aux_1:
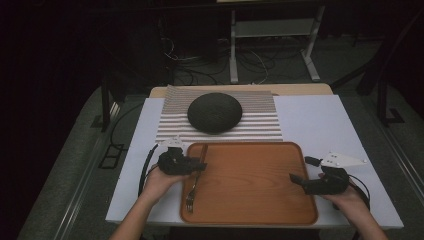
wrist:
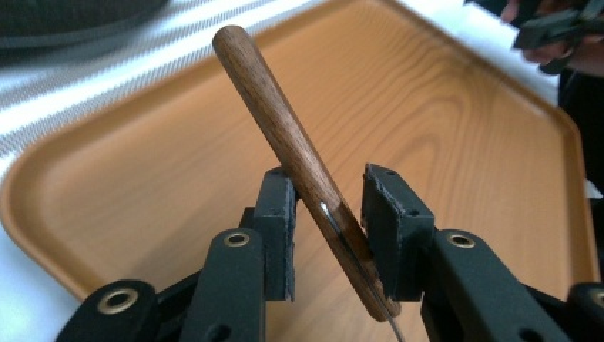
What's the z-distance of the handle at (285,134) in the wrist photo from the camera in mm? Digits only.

88

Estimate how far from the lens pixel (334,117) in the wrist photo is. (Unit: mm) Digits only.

207

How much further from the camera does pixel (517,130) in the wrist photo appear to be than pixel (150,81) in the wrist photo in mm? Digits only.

108

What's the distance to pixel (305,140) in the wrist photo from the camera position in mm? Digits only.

89

